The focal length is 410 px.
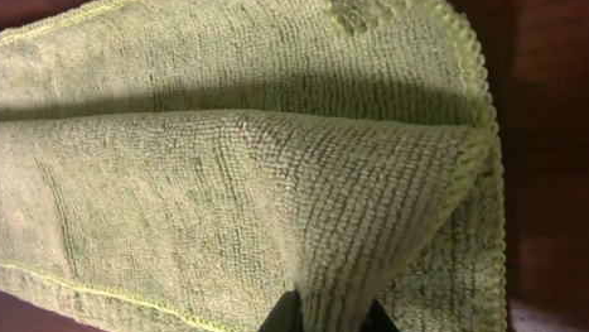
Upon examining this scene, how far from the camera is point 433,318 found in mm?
96

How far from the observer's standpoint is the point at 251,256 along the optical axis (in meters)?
0.120

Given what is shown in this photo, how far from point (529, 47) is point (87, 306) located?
19.4 cm

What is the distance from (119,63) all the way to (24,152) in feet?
0.206

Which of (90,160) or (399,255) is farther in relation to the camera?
(90,160)

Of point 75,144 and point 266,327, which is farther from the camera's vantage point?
point 75,144

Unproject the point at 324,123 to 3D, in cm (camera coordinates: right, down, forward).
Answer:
(0.7, -1.0, 9.3)

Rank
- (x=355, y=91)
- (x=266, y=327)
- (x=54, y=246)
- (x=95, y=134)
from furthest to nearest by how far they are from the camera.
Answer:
(x=54, y=246) > (x=95, y=134) > (x=355, y=91) > (x=266, y=327)

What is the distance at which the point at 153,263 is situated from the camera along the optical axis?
0.490ft

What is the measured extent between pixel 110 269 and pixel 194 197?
0.068 meters

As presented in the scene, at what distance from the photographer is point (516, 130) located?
0.279ft

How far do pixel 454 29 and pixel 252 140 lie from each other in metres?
0.051

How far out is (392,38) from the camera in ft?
0.299

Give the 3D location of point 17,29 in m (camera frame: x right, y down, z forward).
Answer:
(-0.113, -0.056, 0.175)

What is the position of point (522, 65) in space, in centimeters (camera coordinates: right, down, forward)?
(4.8, -2.1, 8.2)

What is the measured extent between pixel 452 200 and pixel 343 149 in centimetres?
2.4

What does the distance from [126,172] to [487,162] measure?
0.112 m

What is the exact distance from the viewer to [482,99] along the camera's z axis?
8.4 centimetres

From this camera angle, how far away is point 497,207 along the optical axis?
8.5 centimetres

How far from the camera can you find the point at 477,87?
8.4 cm

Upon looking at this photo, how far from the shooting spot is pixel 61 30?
0.163 metres

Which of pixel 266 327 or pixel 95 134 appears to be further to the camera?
pixel 95 134

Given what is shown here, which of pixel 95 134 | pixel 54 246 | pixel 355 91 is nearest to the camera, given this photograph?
pixel 355 91
